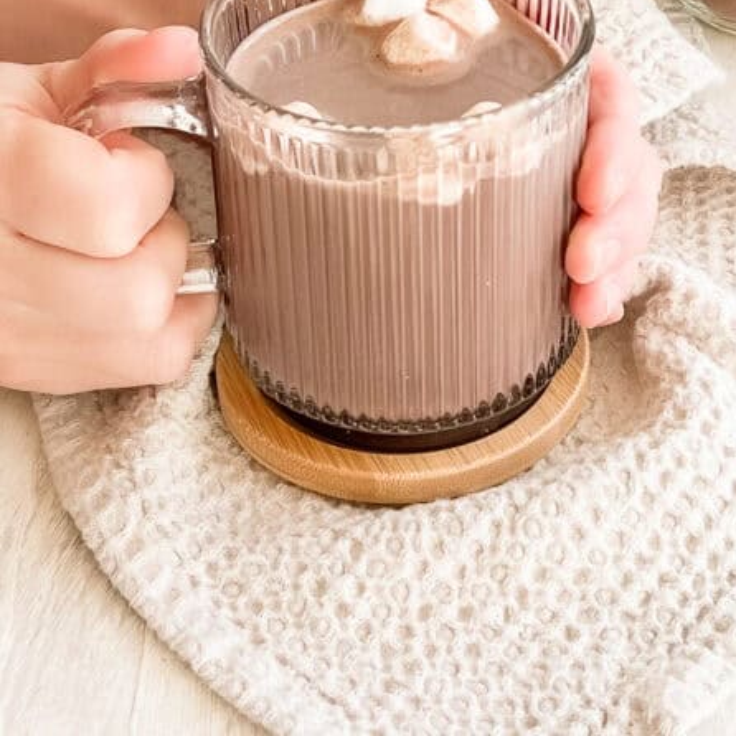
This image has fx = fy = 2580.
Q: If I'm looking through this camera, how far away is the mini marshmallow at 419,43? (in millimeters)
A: 576 mm
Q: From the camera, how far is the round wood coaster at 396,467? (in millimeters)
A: 596 mm
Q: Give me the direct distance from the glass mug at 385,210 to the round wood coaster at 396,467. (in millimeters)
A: 75 mm
